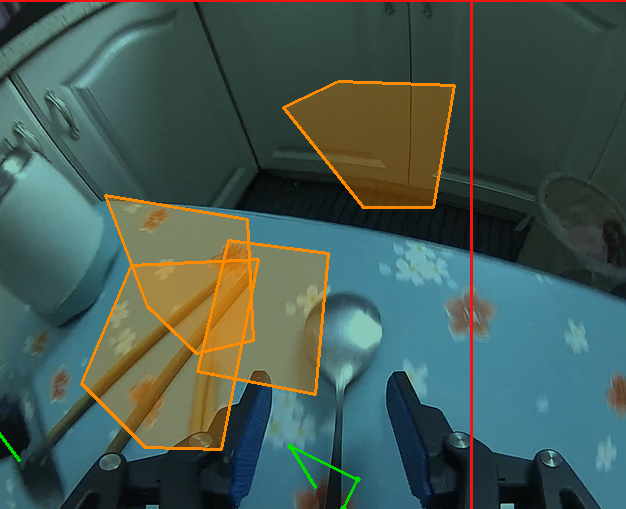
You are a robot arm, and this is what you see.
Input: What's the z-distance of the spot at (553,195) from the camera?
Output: Roughly 0.525 metres from the viewpoint.
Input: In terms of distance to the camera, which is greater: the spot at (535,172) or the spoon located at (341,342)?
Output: I'd go with the spot at (535,172).
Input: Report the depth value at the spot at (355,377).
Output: Roughly 0.144 metres from the viewpoint.
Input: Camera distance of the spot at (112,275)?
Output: About 0.221 metres.
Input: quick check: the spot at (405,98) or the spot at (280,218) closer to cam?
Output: I'd say the spot at (280,218).
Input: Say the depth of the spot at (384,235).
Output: It's 0.191 metres away.
